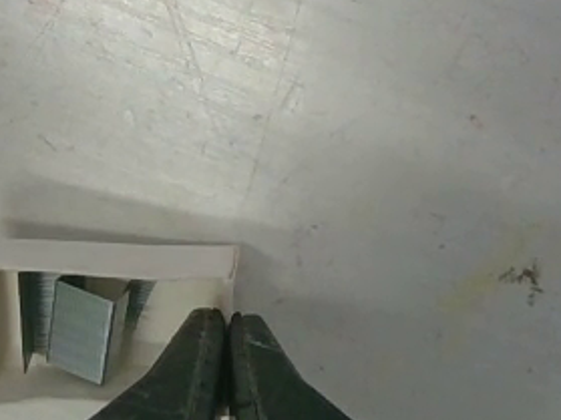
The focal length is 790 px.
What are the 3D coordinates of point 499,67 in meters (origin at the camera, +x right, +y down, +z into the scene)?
(0.035, -0.023, 0.128)

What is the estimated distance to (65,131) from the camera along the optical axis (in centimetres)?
14.7

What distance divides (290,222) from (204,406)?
0.05 meters

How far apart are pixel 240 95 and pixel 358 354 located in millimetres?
55

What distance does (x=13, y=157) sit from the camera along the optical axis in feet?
0.50

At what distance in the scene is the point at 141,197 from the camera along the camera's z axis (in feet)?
0.49

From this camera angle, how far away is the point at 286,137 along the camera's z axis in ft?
0.46

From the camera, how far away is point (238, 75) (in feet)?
0.45

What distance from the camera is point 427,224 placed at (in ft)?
0.46

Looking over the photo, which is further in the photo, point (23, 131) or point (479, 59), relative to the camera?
point (23, 131)

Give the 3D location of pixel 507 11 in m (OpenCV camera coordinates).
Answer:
(0.035, -0.031, 0.124)

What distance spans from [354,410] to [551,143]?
0.215 ft

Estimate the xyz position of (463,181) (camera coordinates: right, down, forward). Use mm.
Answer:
(31, -5, 136)

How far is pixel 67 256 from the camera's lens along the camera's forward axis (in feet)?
0.48

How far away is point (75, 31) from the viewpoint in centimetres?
13.9

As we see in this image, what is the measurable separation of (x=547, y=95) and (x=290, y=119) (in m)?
0.04

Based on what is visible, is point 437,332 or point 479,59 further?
point 437,332

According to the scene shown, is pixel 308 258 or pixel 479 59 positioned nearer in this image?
pixel 479 59

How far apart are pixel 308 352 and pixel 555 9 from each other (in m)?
0.08

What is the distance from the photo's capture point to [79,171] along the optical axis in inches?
5.89

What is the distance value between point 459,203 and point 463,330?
25 mm
